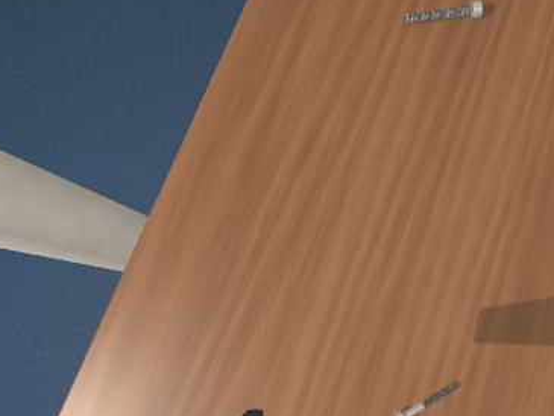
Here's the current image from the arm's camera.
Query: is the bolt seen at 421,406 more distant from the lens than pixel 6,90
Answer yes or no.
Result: no
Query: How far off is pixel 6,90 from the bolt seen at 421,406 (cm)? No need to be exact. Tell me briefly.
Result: From the bolt seen at 421,406 to pixel 6,90 it is 142 centimeters.
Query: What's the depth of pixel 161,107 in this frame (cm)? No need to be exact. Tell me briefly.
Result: Measured from the camera, pixel 161,107 is 115 centimeters away.
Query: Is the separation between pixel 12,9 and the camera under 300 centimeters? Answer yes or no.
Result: yes
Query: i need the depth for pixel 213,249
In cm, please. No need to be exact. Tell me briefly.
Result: From the lens, pixel 213,249 is about 21 centimeters away.
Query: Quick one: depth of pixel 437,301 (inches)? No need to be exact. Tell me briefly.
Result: The camera is separated from pixel 437,301 by 7 inches.
